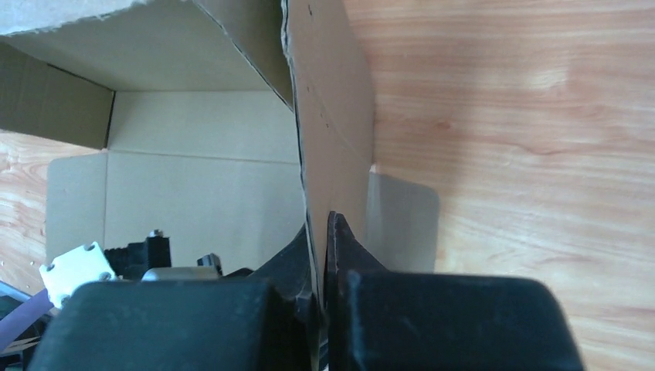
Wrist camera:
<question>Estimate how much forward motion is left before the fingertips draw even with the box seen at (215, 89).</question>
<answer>The gripper's remaining advance to be level with the box seen at (215, 89) is 17.3 cm.</answer>
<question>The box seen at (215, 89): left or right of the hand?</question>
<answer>For alignment with the box seen at (215, 89), the direction of travel is left.</answer>
